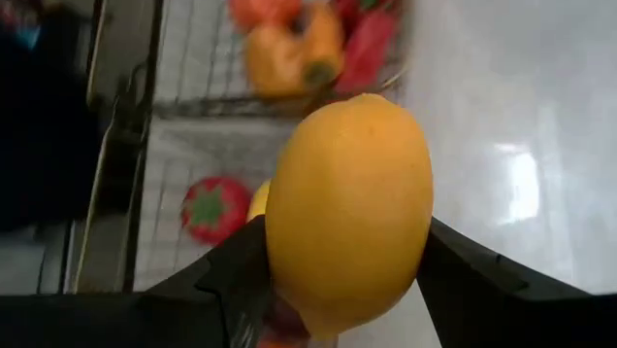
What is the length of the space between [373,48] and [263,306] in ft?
0.808

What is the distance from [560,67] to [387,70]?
0.469 feet

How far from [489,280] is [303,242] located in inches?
1.70

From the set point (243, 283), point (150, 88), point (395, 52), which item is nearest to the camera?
point (243, 283)

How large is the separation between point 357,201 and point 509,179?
0.775ft

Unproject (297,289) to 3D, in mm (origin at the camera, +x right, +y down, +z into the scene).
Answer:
(-3, 32, 87)

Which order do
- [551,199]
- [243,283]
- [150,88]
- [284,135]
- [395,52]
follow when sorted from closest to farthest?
[243,283] → [551,199] → [395,52] → [284,135] → [150,88]

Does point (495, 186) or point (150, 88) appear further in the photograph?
point (150, 88)

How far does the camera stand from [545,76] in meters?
0.259

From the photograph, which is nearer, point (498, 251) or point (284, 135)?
point (498, 251)

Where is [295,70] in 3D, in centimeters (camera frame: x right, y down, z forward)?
(-1.2, -9.5, 28.9)

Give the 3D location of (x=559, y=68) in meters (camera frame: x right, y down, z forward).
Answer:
(0.209, -0.088, 0.256)

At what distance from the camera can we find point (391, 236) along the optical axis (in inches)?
3.17

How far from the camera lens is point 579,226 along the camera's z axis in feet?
0.766

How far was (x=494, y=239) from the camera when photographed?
0.254 meters

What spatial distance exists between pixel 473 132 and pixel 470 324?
242mm

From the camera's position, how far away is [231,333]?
0.219ft

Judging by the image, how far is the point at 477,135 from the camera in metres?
0.272

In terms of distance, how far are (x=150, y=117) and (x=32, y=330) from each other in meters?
0.450

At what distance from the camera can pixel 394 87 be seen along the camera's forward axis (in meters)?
0.309

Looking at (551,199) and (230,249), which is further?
(551,199)

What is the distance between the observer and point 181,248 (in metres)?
0.380

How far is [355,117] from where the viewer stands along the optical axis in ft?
0.292
